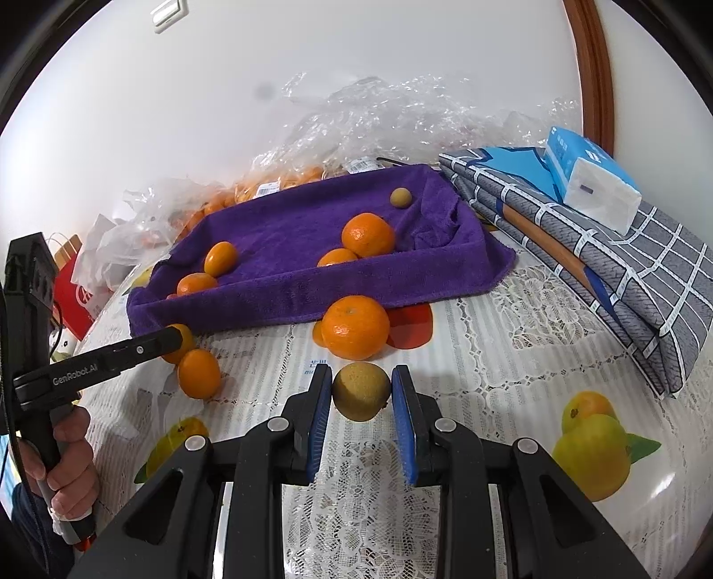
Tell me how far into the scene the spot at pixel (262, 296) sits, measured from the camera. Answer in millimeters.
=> 189 millimeters
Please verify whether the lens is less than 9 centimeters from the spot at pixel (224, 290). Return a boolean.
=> False
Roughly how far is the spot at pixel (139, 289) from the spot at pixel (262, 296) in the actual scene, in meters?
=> 0.171 meters
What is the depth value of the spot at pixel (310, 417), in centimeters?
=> 8.1 centimeters
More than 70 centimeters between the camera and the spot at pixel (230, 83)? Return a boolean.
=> False
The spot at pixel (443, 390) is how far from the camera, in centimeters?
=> 13.9 centimeters
